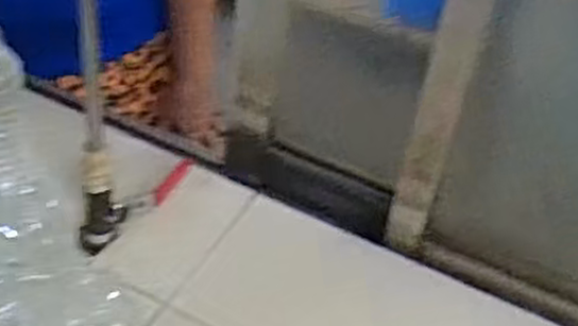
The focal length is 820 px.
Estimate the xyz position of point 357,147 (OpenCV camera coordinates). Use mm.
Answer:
(68, -16, 809)

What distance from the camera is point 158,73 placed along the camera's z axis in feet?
3.858

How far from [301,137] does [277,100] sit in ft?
0.155

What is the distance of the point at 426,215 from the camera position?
741 mm

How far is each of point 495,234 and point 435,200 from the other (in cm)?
6.1

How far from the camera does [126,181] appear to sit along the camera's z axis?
74.9 centimetres

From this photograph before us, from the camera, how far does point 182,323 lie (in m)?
0.674

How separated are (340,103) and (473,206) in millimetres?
166

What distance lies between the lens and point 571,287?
722mm

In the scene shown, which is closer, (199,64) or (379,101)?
(379,101)

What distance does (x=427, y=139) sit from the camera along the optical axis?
697 mm

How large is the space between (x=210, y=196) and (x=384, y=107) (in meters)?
0.186

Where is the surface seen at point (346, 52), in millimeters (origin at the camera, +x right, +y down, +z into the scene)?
(54, -102, 750)

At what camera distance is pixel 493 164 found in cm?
69.6

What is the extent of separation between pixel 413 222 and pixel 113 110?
558 mm

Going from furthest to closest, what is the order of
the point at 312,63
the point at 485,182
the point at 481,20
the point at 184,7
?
the point at 184,7, the point at 312,63, the point at 485,182, the point at 481,20

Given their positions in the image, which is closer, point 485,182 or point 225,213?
point 485,182

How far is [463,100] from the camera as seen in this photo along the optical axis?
2.162ft

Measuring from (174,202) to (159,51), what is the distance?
45.8 centimetres

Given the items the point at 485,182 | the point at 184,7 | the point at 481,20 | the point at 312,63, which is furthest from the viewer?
the point at 184,7

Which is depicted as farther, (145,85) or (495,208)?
(145,85)

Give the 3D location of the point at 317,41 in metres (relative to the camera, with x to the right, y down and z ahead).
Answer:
(0.026, -0.113, 0.756)

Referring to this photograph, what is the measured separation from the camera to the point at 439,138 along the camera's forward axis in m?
0.692
